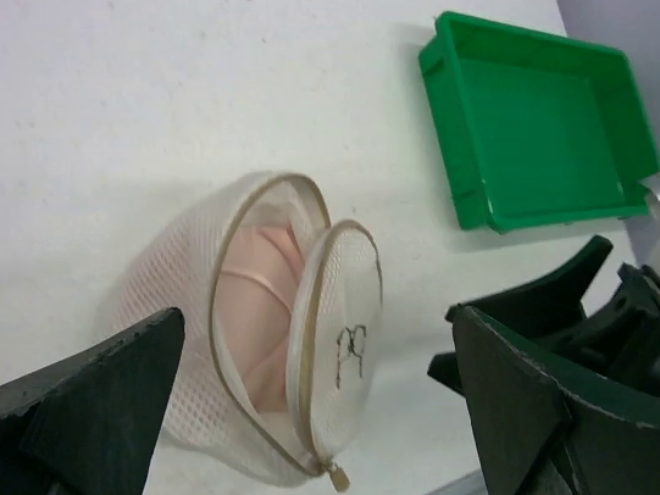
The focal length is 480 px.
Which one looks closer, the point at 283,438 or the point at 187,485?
the point at 283,438

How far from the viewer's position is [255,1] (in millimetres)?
457

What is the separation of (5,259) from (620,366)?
0.37 m

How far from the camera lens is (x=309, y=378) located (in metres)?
0.26

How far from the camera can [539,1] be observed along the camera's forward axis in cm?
70.1

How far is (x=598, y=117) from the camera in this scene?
2.296 ft

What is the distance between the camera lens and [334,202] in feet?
1.47

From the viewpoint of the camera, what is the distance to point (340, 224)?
0.30 metres

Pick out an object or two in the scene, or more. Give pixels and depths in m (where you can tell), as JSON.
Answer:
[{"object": "laundry bag", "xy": [171, 302]}, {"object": "bra", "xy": [256, 318], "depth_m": 0.270}]

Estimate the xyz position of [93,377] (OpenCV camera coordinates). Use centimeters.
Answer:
(-4.7, 2.6, 9.6)

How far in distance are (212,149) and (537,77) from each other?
484 mm

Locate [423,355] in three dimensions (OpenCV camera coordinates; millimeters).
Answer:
(91, 104, 456)

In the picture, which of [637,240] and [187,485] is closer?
[187,485]

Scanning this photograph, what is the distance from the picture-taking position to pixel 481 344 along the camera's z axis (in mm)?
122

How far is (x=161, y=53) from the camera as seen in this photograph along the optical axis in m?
0.40

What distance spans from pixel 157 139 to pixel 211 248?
0.18 metres

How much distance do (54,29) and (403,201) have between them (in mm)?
331
